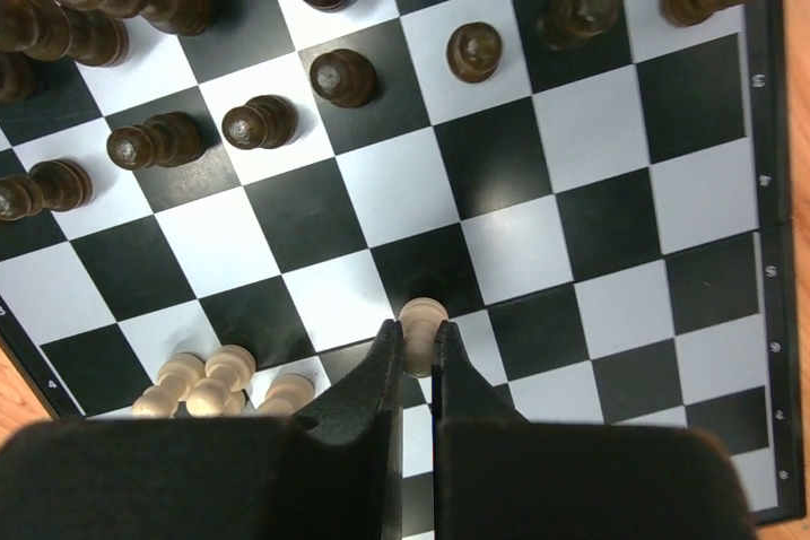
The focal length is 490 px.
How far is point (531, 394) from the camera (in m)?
0.184
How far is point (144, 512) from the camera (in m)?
0.029
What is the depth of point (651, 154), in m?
0.153
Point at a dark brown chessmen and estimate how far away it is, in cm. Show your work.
Position in the image: (160, 141)
Endpoints: (146, 121), (161, 165)
Size in pixels = √((161 - 146)² + (165 - 121)²) = 46 px
Real size ≈ 1.2 cm
Distance from the camera = focal length · real size / size in pixels = 490 · 1.2 / 46 = 12.8 cm
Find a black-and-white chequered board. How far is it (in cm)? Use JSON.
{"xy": [556, 197], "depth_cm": 15.7}
